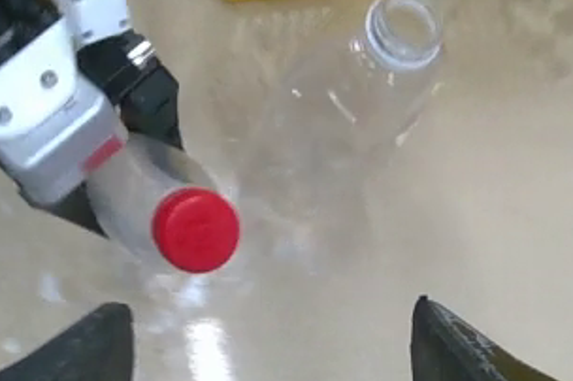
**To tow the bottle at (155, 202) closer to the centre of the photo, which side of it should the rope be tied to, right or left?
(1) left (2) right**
(2)

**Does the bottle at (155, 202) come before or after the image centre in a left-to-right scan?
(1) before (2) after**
(1)

